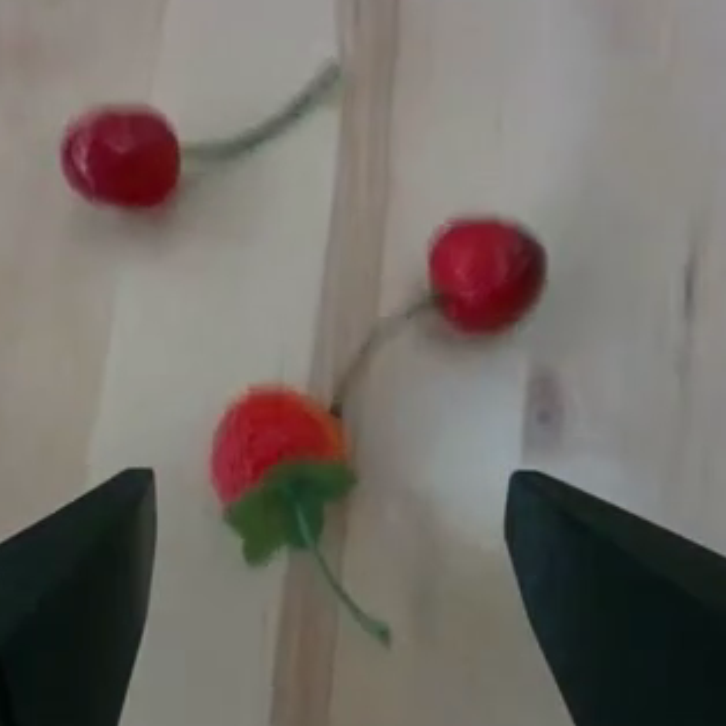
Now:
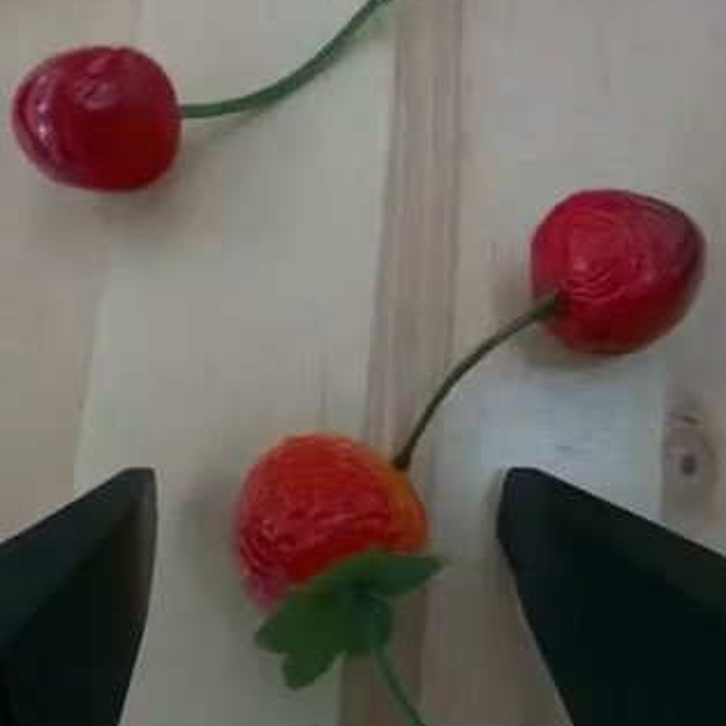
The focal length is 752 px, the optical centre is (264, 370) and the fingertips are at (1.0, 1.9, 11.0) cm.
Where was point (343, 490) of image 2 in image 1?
[287, 423]
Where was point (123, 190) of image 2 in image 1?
[138, 211]
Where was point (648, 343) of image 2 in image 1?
[510, 326]
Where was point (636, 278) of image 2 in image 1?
[495, 282]
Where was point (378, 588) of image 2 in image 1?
[310, 490]
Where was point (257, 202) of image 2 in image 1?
[235, 221]
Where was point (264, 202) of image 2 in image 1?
[240, 221]
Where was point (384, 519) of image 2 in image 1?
[318, 446]
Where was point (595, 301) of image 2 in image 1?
[467, 297]
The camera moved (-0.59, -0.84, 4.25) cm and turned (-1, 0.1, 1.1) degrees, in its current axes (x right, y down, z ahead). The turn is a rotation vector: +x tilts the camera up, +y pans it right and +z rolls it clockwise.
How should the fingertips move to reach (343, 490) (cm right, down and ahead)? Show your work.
Match in image 1: (287, 423)
Lens distortion: small
With the camera's turn undone = (287, 423) rotated by (1, -0.1, -1.1) degrees = (287, 409)
Parallax in y = 409 - 490 = -81 px
Pixels from centre = 409 - 370 = 39 px
Depth = (focal length * move down - pixels from centre * move ahead) / parallax = (752 * (-0.84) - 39 * 4.25) / (-81) = (-631.68 - 165.75) / (-81) = -797.43 / (-81) = 9.8 cm
Right of the camera = (x - centre x) * depth / focal length = (343 - 264) * 9.8 / 752 = 1.0 cm
Down from the camera = (y - centre y) * depth / focal length = (490 - 370) * 9.8 / 752 = 1.6 cm
From the fingertips = (right, down, depth) - fingertips = (1.0, 1.6, 9.8) - (1.0, 1.9, 11.0) = (0.0, -0.3, -1.2) cm
Between the fingers? yes
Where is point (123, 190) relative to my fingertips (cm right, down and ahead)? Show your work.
Match in image 1: (138, 211)
Lens distortion: small
With the camera's turn undone = (138, 211) rotated by (1, -0.1, -1.1) degrees = (133, 200)
Parallax in x = 133 - 123 = 10 px
Pixels from centre = 133 - 264 = -131 px
Depth = (focal length * move right - pixels from centre * move ahead) / parallax = (752 * (-0.59) - (-131) * 4.25) / 10 = (-443.68 - (-556.75)) / 10 = 113.07 / 10 = 11.3 cm
Right of the camera = (x - centre x) * depth / focal length = (123 - 264) * 11.3 / 752 = -2.1 cm
Down from the camera = (y - centre y) * depth / focal length = (190 - 370) * 11.3 / 752 = -2.7 cm
From the fingertips = (right, down, depth) - fingertips = (-2.1, -2.7, 11.3) - (1.0, 1.9, 11.0) = (-3.1, -4.6, 0.3) cm
Between the fingers? no
